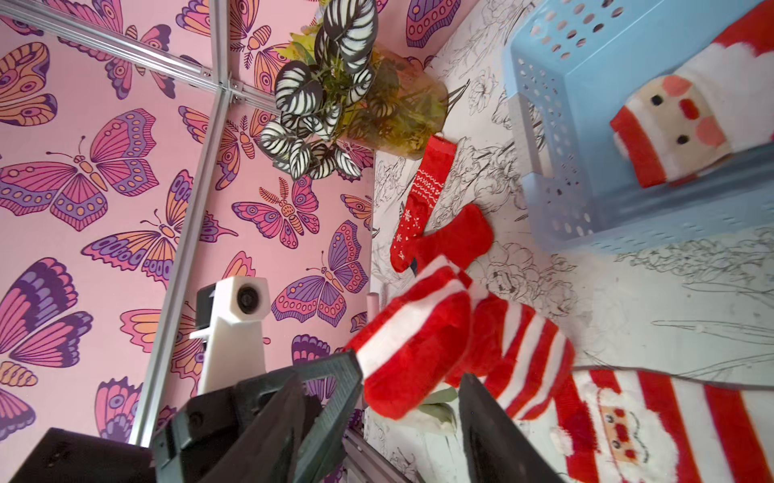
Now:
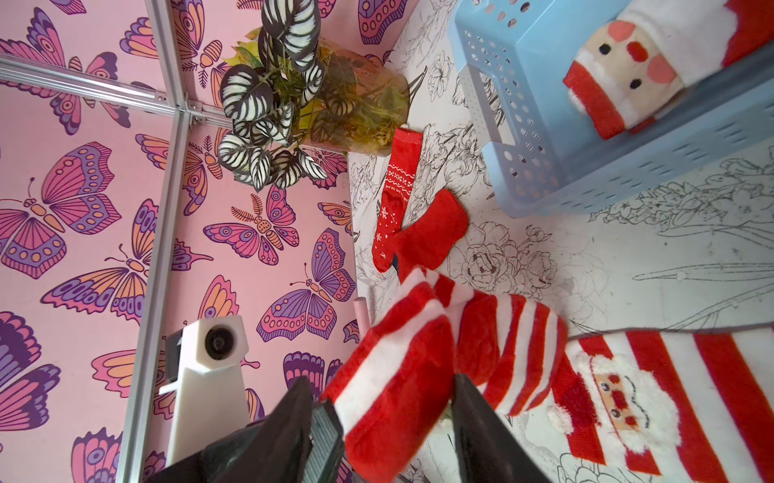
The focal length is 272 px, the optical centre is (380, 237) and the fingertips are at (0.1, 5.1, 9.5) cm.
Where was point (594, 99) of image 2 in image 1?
[638, 147]
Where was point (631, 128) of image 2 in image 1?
[672, 181]
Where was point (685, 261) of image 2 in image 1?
[705, 316]
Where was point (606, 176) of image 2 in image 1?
[643, 226]
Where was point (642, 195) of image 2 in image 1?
[672, 246]
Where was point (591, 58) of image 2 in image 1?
[642, 106]
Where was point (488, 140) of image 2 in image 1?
[530, 171]
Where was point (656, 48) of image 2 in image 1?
[708, 110]
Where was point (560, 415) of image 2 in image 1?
[562, 437]
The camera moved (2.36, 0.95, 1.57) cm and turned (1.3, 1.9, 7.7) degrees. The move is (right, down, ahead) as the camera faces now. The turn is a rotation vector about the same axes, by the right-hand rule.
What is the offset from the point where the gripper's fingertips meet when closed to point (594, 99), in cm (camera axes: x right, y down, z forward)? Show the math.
In image 1: (638, 147)
Lens distortion: small, but non-square pixels can throw off triangulation
Depth by eye ~ 20.4 cm
Right of the camera ~ 16.1 cm
Down from the camera ~ -9.6 cm
From the fingertips = (right, down, depth) - fingertips = (16.1, -9.6, 20.4) - (0.1, 5.1, 9.5) = (16.0, -14.7, 10.9) cm
Between the fingers? no
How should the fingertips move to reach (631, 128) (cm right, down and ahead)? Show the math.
In image 1: (672, 181)
Lens distortion: small, but non-square pixels can throw off triangulation
Depth by eye ~ 19.3 cm
Right of the camera ~ 17.9 cm
Down from the camera ~ -7.2 cm
From the fingertips = (right, down, depth) - fingertips = (17.9, -7.2, 19.3) - (0.1, 5.1, 9.5) = (17.8, -12.3, 9.8) cm
Between the fingers? no
